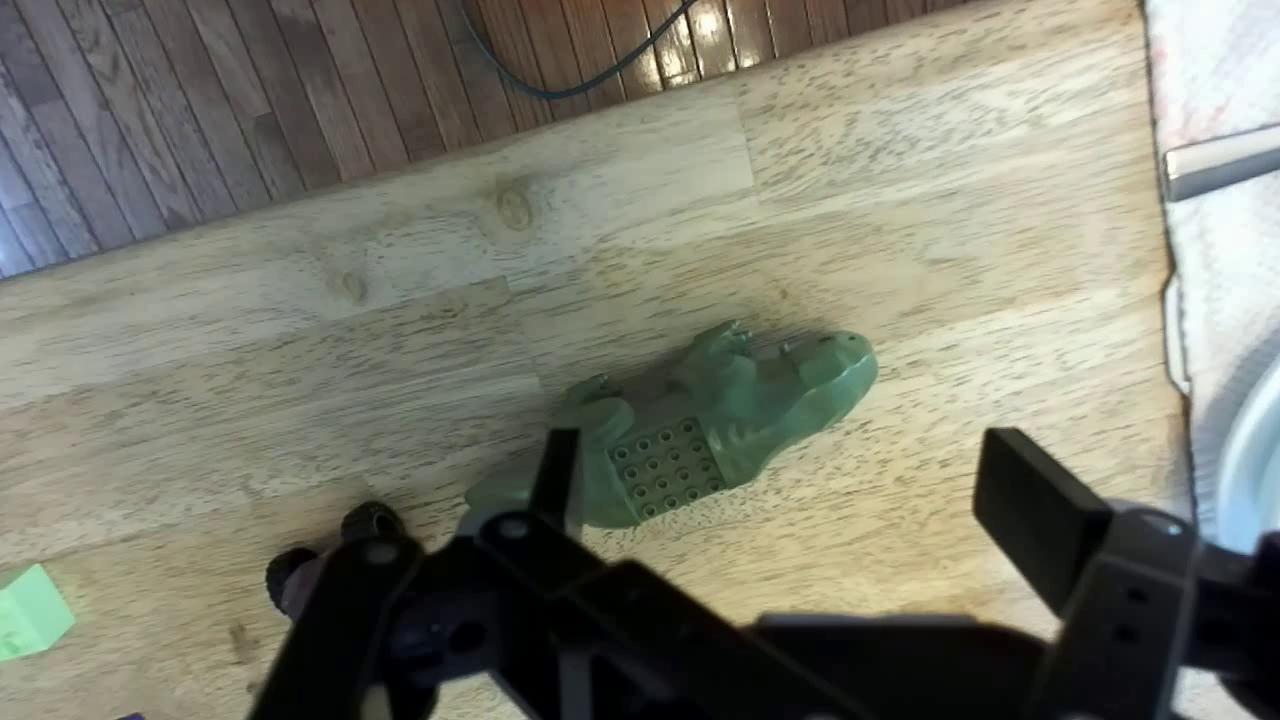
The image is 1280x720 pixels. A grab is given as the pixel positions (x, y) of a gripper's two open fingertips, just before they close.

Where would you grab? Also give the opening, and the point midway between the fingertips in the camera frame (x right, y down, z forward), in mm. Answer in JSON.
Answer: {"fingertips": [[639, 324], [724, 509]], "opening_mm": 81, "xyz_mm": [14, 21, 268]}

